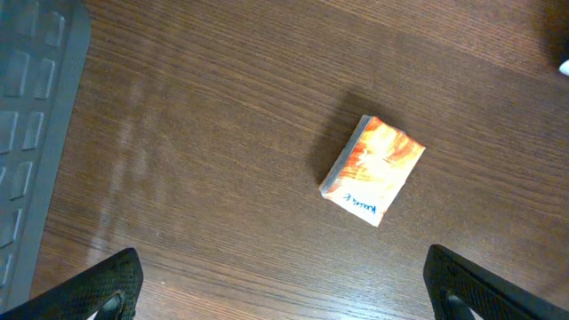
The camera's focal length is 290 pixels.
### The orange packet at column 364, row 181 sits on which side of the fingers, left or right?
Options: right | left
right

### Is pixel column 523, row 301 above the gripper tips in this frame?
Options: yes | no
no

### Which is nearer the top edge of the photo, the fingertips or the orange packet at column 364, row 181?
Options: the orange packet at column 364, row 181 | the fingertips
the orange packet at column 364, row 181

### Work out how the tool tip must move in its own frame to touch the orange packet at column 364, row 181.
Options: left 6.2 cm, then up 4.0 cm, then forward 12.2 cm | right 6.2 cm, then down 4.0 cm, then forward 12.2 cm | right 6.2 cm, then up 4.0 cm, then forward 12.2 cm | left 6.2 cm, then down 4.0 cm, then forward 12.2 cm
right 6.2 cm, then down 4.0 cm, then forward 12.2 cm

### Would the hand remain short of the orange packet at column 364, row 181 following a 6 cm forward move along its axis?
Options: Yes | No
Yes

